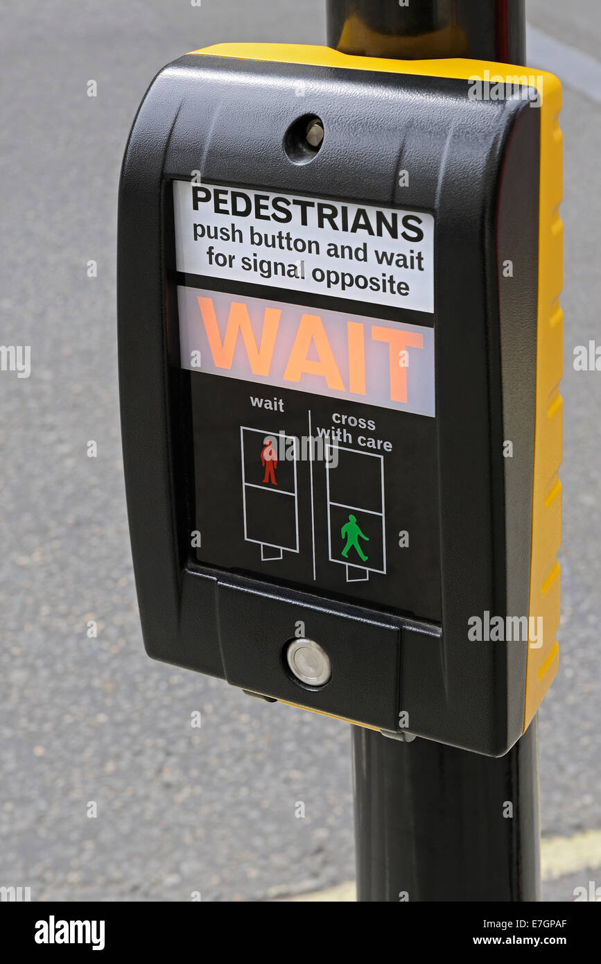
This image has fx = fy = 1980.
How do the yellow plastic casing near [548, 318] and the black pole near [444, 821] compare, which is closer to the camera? Closer: the yellow plastic casing
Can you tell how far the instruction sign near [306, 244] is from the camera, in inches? That's 31.5 in.
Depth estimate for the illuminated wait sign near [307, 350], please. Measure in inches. I'd estimate 32.1 in.
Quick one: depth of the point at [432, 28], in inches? The point at [432, 28] sits about 31.6 in away.
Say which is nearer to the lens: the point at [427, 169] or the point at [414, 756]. That would be the point at [427, 169].
